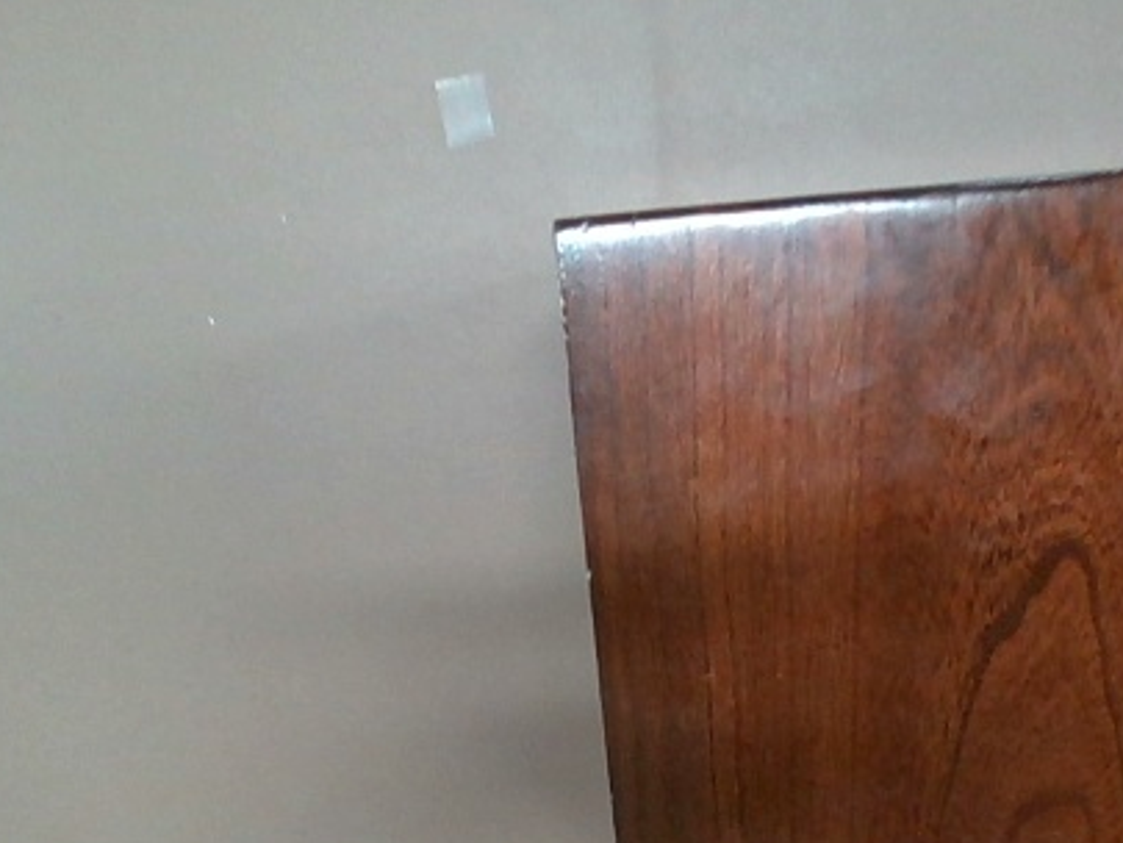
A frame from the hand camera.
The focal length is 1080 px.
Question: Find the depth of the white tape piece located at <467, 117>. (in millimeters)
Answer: 518 mm.

